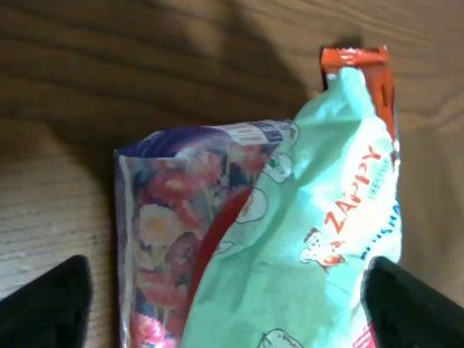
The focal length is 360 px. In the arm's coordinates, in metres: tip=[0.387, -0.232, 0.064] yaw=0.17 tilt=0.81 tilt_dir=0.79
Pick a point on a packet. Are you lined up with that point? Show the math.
Packet: at (274, 298)
Going straight down, the gripper lands at: (208, 269)
Offset right in the image: about 0.011 m
Offset up in the image: about -0.006 m
Image right, in the arm's axes = (cos(yaw), sin(yaw)) = (cos(0.17), sin(0.17)) = (0.986, 0.169)
Image up, in the arm's axes = (-sin(yaw), cos(yaw)) = (-0.169, 0.986)
Move = offset right * image right + offset up * image up = 0.011 * (0.986, 0.169) + (-0.006) * (-0.169, 0.986) = (0.012, -0.004) m
Goal = tip + move = (0.387, -0.232) + (0.012, -0.004) = (0.399, -0.236) m
Distance to move = sqrt(0.012^2 + (-0.004)^2) = 0.013 m
Lined up (within 0.02 m)? 0.013 < 0.02, so yes
